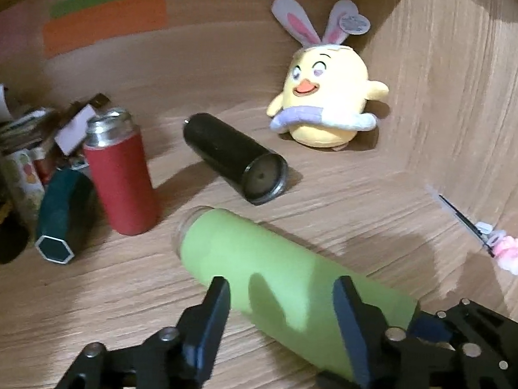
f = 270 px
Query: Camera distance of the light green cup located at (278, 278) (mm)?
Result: 153 mm
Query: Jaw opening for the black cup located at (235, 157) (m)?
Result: 0.058 m
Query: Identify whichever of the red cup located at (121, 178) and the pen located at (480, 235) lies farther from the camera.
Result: the pen
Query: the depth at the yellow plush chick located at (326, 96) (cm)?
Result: 35.7 cm
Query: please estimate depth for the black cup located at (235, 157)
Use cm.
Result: 28.4 cm
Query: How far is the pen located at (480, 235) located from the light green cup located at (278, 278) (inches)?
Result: 11.2 in
